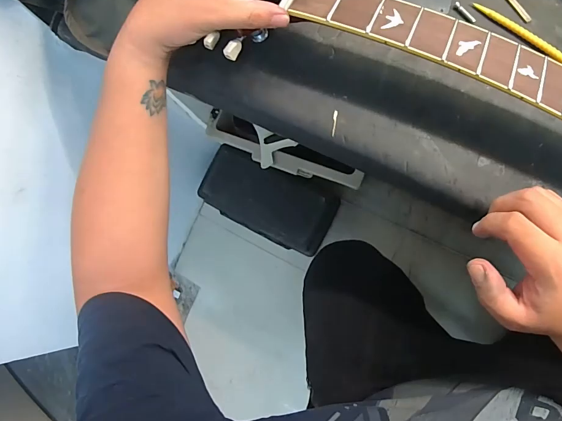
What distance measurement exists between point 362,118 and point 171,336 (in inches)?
10.05

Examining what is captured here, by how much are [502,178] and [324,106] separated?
0.173m

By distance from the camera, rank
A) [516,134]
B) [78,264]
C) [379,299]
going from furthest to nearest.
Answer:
1. [379,299]
2. [78,264]
3. [516,134]

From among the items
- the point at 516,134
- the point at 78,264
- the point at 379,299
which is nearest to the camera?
the point at 516,134

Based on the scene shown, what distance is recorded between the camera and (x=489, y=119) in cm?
29.4

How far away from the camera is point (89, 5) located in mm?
332

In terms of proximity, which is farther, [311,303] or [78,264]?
[311,303]

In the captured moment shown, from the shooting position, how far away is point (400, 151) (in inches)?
12.20

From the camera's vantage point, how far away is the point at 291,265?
1.080m

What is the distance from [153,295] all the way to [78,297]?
0.262 feet

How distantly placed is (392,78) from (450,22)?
8.1cm

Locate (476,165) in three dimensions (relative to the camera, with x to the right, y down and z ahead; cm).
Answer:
(16.8, -3.9, 29.3)

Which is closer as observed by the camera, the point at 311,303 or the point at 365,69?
the point at 365,69

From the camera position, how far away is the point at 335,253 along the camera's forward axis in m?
0.603

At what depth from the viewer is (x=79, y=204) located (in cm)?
30.7

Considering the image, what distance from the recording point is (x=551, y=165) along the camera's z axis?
0.276 m

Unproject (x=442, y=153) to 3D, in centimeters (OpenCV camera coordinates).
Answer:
(13.8, -5.0, 30.1)

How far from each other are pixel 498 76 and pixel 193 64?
0.292 meters

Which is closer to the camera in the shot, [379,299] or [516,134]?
[516,134]

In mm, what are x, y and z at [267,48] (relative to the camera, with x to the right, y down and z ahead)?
(-19, -156, 344)

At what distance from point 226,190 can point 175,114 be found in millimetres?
234

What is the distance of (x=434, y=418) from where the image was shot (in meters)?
0.291

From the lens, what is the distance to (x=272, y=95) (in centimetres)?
33.8
